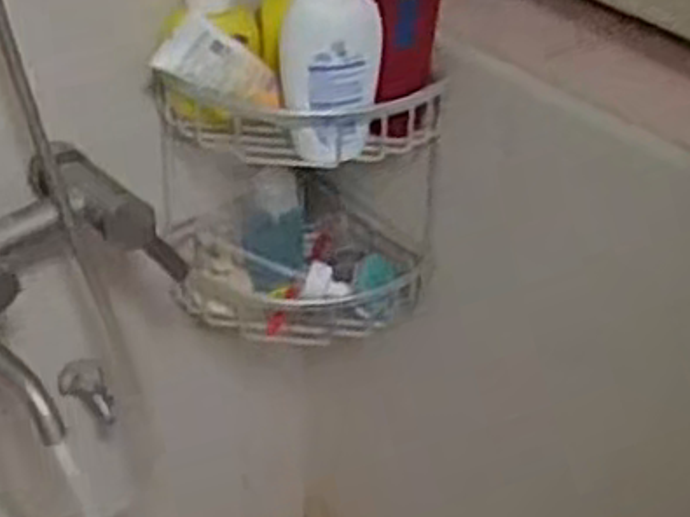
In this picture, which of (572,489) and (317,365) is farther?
(317,365)

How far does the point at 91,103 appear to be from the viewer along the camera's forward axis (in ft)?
4.935

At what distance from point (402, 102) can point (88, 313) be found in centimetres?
42.2

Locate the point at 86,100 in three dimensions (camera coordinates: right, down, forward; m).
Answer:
(-0.329, -0.201, 1.507)

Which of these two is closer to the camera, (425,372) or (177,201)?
(177,201)

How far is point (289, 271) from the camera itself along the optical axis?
1332mm

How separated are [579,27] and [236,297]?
480 millimetres

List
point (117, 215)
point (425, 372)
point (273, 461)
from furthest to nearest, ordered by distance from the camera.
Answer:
point (273, 461), point (425, 372), point (117, 215)

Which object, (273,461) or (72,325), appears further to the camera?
(273,461)

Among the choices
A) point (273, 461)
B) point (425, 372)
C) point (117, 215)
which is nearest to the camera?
point (117, 215)

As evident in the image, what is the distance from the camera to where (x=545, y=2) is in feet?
3.939

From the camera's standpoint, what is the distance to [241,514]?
168.4 cm

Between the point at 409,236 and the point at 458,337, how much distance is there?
147mm

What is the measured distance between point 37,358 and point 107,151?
31.6cm

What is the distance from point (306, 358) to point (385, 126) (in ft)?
1.854

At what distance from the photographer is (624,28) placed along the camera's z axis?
44.93 inches

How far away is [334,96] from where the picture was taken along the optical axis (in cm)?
111.8

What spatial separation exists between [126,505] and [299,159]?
0.533 meters

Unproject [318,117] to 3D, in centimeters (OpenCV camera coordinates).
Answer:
(-2.5, -13.3, 113.3)

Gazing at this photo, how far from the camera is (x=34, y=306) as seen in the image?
129.5 centimetres

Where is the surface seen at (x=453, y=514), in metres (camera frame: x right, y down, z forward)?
(0.138, 0.328, 1.568)

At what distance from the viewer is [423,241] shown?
1.382 metres

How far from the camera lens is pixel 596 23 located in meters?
1.166
